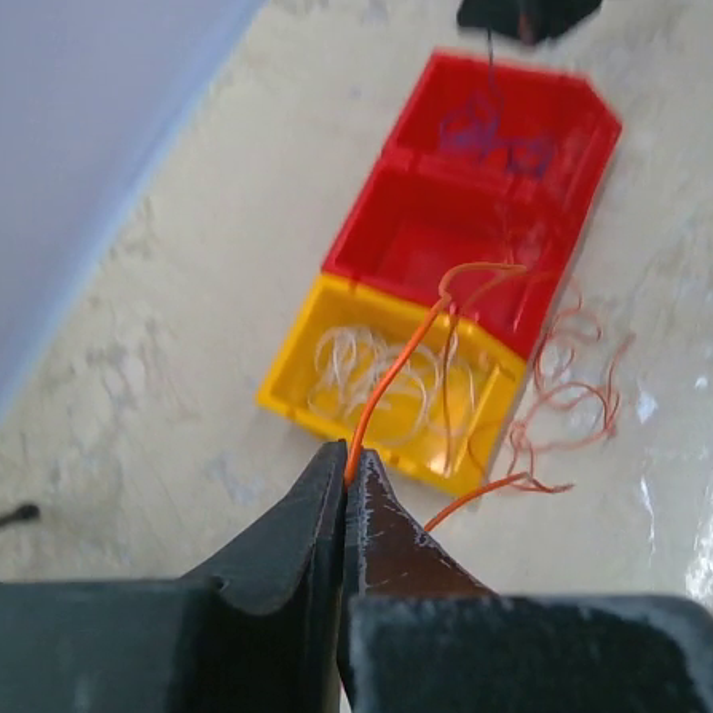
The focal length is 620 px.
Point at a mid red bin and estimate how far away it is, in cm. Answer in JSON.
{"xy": [429, 238], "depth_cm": 58.7}
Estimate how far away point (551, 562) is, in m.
0.472
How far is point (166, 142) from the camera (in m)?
0.704
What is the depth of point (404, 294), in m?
0.487
